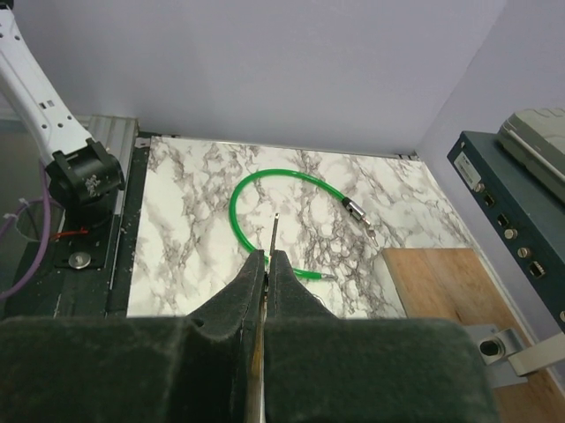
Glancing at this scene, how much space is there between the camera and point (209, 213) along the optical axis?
652mm

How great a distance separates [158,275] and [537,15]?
0.84m

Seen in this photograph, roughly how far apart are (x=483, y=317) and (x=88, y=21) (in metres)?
0.89

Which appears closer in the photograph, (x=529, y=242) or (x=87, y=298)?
(x=529, y=242)

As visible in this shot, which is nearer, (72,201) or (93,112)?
(72,201)

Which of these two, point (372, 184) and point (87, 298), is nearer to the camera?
point (87, 298)

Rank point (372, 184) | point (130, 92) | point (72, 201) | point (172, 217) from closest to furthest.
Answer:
point (72, 201)
point (172, 217)
point (130, 92)
point (372, 184)

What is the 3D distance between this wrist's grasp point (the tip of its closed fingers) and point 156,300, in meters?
0.43

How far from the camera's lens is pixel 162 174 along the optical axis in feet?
2.26

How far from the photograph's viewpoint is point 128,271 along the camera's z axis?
1.779ft

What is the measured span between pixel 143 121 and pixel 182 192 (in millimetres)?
236

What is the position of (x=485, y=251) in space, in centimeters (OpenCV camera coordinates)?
(44.5, 8.5, 76.3)

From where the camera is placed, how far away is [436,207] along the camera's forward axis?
831 millimetres

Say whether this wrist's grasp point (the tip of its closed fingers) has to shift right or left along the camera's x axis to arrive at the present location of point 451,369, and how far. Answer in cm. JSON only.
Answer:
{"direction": "right", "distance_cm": 2.1}

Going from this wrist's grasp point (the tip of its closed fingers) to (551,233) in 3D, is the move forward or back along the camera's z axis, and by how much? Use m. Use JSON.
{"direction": "forward", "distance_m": 0.186}

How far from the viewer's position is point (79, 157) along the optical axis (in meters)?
0.47

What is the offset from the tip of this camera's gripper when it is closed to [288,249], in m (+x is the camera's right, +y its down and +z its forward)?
(0.012, 0.048, 0.491)

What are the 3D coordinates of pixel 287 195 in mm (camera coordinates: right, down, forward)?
(5, -39, 735)

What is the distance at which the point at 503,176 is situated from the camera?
1.266 ft

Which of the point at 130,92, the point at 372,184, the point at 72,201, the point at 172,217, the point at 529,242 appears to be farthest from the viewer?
the point at 372,184

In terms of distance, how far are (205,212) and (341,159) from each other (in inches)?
15.20

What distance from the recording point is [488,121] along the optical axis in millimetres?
762

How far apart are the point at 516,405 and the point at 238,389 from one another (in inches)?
25.72

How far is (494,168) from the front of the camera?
1.287ft

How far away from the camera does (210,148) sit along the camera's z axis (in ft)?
2.55

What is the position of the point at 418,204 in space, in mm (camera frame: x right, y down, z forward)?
(317, -22, 824)

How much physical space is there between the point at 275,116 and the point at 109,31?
376 millimetres
